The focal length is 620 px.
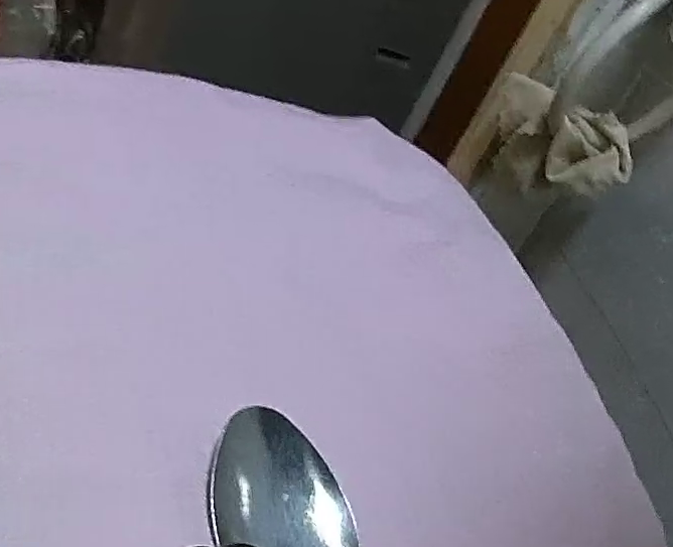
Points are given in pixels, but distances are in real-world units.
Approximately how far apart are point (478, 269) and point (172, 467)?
19.4 cm

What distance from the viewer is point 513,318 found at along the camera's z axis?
0.277m

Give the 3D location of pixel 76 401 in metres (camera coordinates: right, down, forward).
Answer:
(-0.063, 0.030, 0.140)

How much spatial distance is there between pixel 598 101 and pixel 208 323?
2.318 feet

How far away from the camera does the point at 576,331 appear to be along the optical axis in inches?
31.60

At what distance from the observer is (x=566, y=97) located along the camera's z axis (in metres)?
0.653

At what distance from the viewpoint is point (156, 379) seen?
15.7 centimetres

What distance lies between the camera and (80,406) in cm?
13.9

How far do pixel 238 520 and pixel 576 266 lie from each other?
77.6cm

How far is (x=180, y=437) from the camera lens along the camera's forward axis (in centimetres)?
14.7

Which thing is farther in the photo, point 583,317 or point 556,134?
point 583,317

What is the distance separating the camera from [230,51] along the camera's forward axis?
97.6cm

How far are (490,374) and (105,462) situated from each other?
154 mm

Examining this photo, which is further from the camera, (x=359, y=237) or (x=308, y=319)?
(x=359, y=237)

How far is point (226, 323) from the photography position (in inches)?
7.22

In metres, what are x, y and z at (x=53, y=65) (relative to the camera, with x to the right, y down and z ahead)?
(-0.116, -0.101, 0.250)

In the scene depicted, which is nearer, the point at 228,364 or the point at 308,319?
the point at 228,364

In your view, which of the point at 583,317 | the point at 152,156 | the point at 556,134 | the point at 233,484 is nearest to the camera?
the point at 233,484

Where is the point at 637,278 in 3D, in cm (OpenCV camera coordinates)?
(38.2, -2.2, 72.7)

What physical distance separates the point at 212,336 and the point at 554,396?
0.498 feet

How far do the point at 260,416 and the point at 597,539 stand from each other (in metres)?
0.141

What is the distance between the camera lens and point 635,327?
71.8cm

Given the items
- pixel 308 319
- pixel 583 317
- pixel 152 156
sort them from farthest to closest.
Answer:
pixel 583 317 → pixel 152 156 → pixel 308 319
